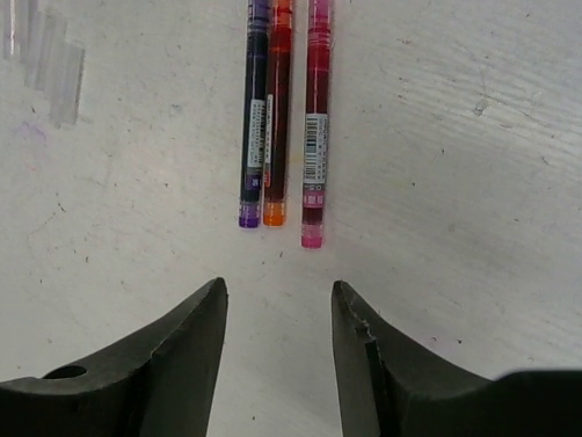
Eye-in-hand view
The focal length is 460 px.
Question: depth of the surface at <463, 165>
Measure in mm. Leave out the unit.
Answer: 184

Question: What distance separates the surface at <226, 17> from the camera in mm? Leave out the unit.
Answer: 213

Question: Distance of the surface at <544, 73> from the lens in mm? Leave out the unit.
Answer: 170

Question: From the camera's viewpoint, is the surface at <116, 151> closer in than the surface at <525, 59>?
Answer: No.

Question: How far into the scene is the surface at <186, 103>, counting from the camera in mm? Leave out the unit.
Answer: 226

